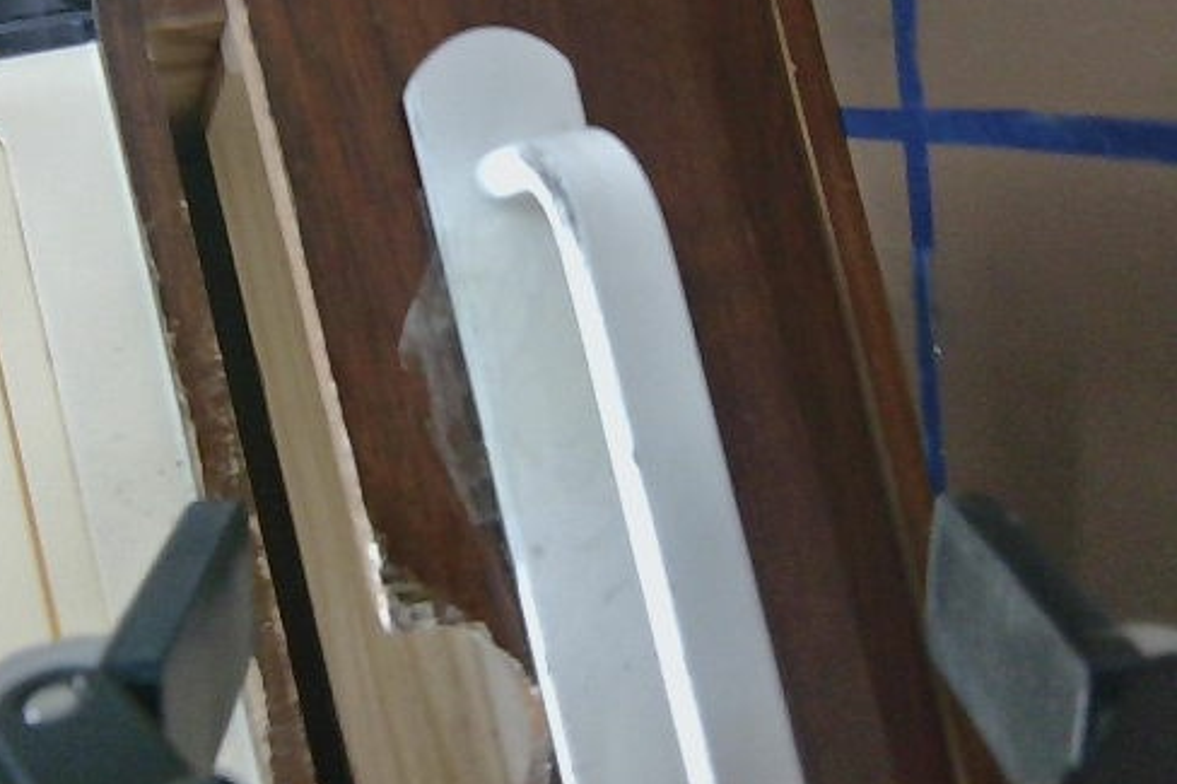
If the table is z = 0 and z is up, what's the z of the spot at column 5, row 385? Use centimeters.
~24.7 centimeters
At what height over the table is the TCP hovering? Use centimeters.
~15.8 centimeters
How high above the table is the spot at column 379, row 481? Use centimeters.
~18.2 centimeters
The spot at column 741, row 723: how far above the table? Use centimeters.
~14.9 centimeters
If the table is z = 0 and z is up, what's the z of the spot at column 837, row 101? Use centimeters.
~0.0 centimeters
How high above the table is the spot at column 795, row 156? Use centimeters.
~2.2 centimeters
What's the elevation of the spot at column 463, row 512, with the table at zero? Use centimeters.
~17.0 centimeters
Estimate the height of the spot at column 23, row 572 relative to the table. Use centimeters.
~25.3 centimeters
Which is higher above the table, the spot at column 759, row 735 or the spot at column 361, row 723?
the spot at column 361, row 723
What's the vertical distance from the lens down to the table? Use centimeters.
~20.8 centimeters
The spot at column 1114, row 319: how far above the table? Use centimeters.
~0.0 centimeters
